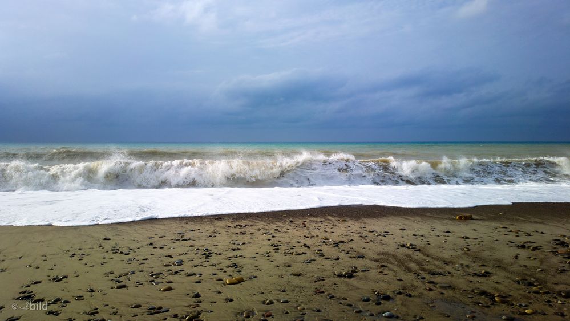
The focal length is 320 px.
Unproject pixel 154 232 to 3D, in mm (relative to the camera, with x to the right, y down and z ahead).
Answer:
(-2121, 1167, 5230)

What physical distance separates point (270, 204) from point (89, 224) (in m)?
3.66

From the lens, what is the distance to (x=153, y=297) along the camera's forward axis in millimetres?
2957

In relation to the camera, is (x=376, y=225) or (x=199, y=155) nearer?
(x=376, y=225)

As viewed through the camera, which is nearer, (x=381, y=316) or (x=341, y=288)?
(x=381, y=316)

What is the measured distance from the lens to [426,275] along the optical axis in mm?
3486

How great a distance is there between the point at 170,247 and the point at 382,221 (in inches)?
149

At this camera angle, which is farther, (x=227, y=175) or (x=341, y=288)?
(x=227, y=175)

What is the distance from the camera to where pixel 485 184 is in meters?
12.3

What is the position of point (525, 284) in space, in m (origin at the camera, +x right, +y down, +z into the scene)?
(2.43, 1.25, 3.25)

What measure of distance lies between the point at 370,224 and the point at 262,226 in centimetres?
193

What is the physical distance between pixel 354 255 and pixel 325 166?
9836 mm

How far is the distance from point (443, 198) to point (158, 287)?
7.70m

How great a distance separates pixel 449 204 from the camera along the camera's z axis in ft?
25.5

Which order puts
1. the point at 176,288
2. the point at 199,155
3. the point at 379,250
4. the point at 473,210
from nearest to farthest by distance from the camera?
the point at 176,288 < the point at 379,250 < the point at 473,210 < the point at 199,155

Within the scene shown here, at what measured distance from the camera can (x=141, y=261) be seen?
388 centimetres

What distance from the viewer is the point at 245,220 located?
6.11 meters

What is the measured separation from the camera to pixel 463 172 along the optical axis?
14000 millimetres

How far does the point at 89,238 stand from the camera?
482 centimetres

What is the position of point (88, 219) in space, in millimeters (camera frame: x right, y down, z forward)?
(-3638, 1086, 5953)

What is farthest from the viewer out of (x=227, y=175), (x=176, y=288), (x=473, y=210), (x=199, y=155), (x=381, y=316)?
(x=199, y=155)

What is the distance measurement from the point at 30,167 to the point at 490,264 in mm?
14037

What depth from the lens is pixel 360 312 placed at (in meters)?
2.71
